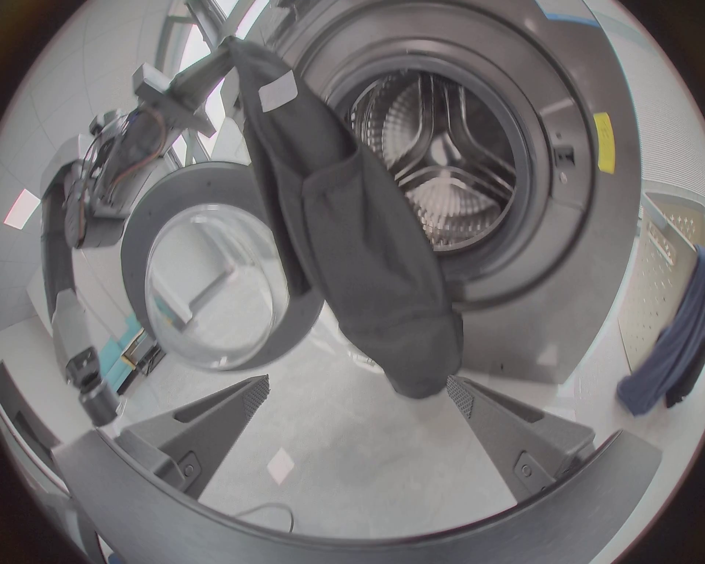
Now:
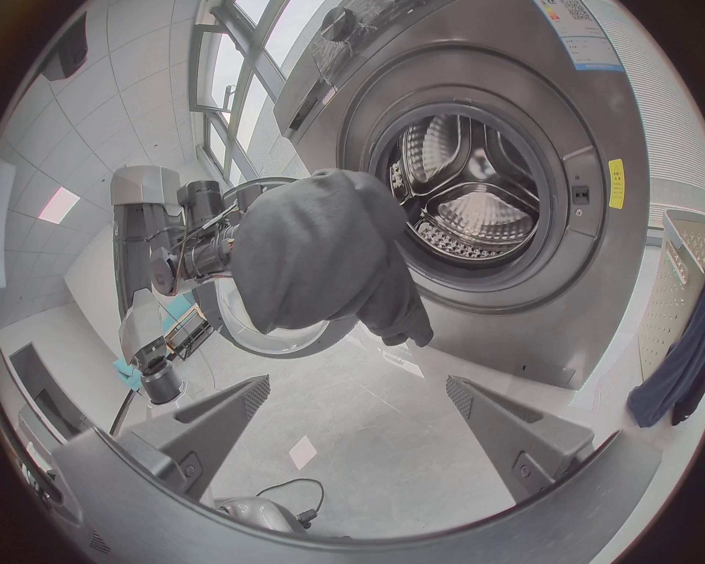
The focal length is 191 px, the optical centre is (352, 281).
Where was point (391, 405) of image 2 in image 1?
[358, 418]
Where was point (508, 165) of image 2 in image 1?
[473, 148]
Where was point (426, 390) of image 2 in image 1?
[396, 398]
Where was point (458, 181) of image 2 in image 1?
[420, 168]
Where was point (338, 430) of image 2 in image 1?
[303, 448]
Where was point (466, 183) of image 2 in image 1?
[429, 169]
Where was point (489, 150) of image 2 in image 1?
[452, 132]
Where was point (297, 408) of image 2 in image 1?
[259, 425]
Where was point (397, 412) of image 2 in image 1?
[365, 425]
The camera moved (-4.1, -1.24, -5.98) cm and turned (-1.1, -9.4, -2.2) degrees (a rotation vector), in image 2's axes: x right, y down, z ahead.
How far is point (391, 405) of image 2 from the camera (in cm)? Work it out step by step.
Same point in image 1: (358, 418)
Lens distortion: too large to triangulate
Depth ≈ 50.7 cm
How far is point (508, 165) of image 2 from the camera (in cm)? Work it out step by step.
Same point in image 1: (473, 148)
Lens distortion: too large to triangulate
Depth ≈ 33.6 cm
